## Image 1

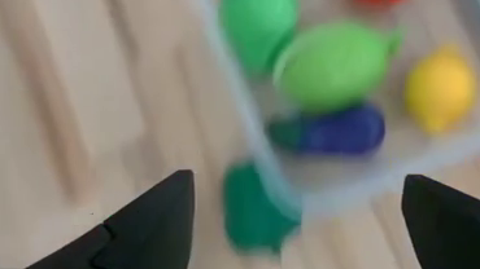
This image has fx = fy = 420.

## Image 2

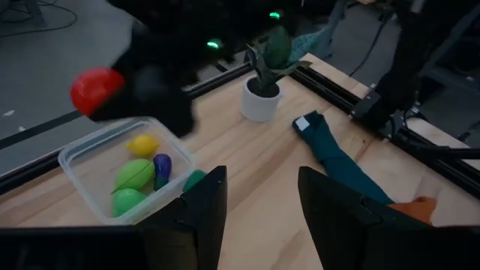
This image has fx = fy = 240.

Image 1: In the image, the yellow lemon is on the right.
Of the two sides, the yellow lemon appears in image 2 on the left.
